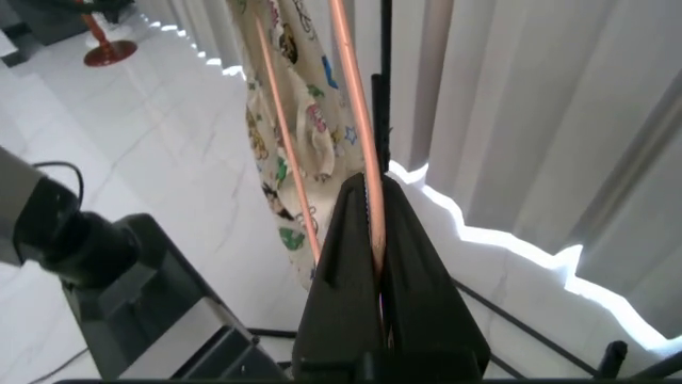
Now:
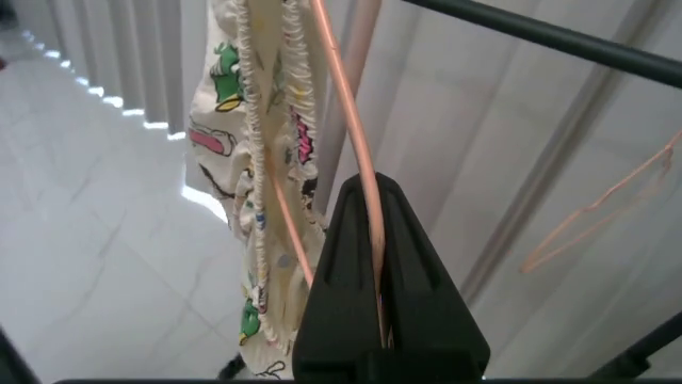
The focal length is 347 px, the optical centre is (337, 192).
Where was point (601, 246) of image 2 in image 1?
out of view
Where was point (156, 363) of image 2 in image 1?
[290, 282]
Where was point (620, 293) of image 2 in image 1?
out of view
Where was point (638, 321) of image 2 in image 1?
out of view
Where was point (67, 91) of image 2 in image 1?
[184, 57]
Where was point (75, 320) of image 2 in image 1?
[224, 250]
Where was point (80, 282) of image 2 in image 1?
[222, 219]
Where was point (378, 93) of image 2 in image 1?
out of view
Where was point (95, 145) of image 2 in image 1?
[212, 103]
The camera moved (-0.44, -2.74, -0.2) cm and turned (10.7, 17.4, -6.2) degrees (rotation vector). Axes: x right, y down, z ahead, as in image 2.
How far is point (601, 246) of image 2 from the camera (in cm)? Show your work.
Same point in image 1: out of view, so can't triangulate
Depth by eye ~ 80.2 cm
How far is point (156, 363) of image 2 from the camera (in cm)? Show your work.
Same point in image 1: (290, 282)
Lens distortion: small
With the camera's turn undone = (290, 282) rotated by (-10.7, -17.4, 6.2) degrees = (150, 357)
Disparity in x = 150 - 156 = -6 px, too small to triangulate
Depth by eye ~ 106.7 cm
